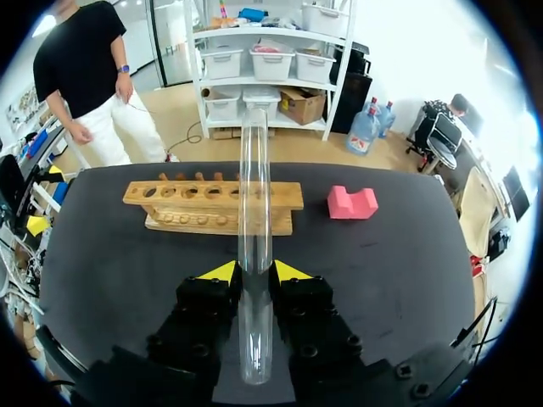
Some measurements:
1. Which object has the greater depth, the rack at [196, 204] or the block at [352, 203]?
The block.
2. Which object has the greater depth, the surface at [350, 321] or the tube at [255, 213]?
The surface at [350, 321].
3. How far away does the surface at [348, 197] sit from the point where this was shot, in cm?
27.2 centimeters.
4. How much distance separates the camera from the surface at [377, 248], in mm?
253 millimeters.
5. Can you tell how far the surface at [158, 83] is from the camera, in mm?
2550 millimeters.
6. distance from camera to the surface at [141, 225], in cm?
26.4 centimeters.
